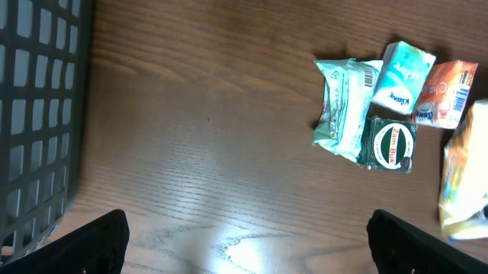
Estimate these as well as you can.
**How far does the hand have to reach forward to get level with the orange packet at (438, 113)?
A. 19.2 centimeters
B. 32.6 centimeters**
A

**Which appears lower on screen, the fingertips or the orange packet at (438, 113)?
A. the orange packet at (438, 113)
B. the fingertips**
B

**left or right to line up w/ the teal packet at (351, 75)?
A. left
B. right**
B

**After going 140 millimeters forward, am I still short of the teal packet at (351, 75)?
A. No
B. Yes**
B

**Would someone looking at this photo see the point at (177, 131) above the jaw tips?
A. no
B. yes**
B

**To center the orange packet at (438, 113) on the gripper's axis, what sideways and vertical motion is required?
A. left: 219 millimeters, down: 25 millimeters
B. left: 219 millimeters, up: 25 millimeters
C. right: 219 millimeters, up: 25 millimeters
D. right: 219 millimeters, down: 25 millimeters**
D

